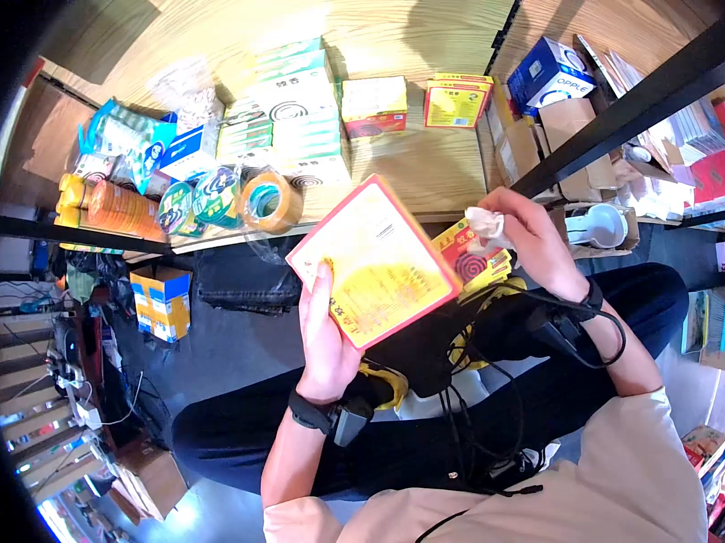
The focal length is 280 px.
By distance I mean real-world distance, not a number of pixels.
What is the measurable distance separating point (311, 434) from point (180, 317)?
73.4cm

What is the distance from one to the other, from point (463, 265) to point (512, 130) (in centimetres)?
30.9

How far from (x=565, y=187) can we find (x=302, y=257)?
0.473m

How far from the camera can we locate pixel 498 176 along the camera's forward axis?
23.36 inches

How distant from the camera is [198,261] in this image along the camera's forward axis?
2.653ft

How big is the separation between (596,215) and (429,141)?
1.433 ft

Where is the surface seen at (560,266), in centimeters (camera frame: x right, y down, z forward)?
(19.5, -0.7, 22.7)

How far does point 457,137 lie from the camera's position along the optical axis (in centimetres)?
61.1

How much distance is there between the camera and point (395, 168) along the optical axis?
617 millimetres

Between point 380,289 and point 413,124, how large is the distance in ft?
1.740

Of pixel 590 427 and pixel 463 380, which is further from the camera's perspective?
pixel 463 380

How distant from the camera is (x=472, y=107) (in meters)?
0.525

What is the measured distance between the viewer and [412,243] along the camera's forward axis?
0.239m

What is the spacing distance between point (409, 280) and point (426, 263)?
0.075 ft

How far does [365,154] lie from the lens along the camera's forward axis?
0.630 meters

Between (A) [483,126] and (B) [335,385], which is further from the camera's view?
(A) [483,126]

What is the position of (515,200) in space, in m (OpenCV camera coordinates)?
(0.162, -0.079, 0.262)

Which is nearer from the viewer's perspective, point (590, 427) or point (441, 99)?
point (590, 427)

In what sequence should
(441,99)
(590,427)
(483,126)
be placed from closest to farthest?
(590,427) < (441,99) < (483,126)

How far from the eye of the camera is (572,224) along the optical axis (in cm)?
46.1

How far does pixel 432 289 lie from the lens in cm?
24.2

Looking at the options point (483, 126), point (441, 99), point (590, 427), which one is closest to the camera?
point (590, 427)

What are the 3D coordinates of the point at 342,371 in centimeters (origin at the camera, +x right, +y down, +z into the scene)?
(-2.3, 10.7, 28.9)
